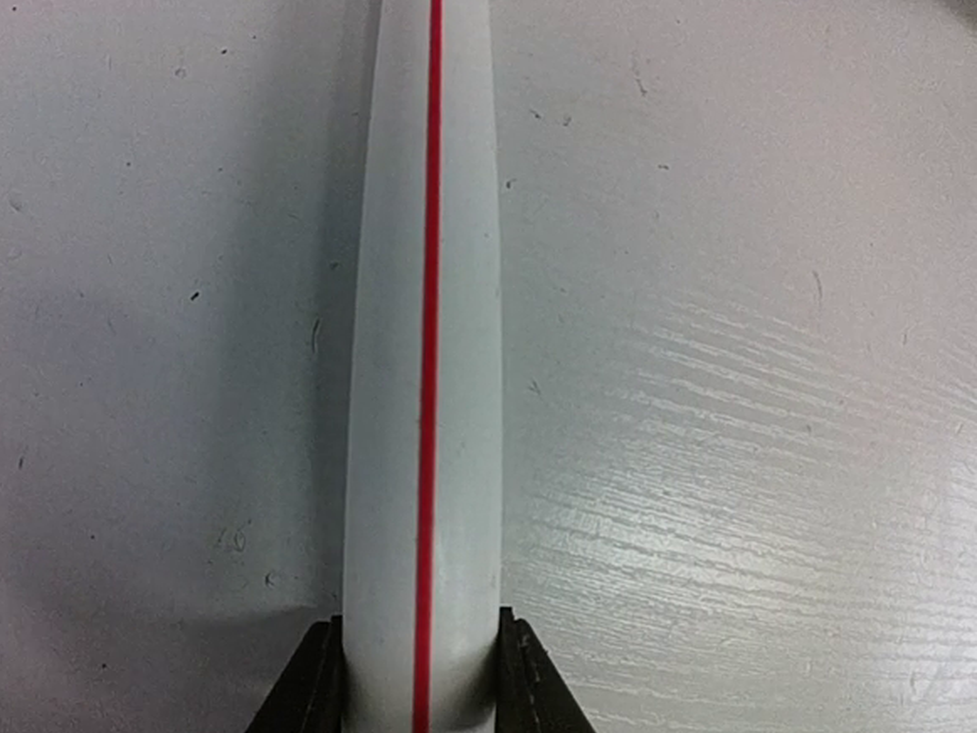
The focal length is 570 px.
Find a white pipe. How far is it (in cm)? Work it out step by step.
Pixel: (389, 421)
Edge pixels: (353, 359), (500, 363)
Span in the image = sqrt((500 - 353)^2 + (363 - 359)^2) = 147 px
Real span: about 2.8 cm
Depth = focal length * real span / span in the image = 570 * 2.8 / 147 = 10.9 cm
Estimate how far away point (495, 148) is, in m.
0.12
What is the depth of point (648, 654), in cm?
9.6
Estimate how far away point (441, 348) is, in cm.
10.6
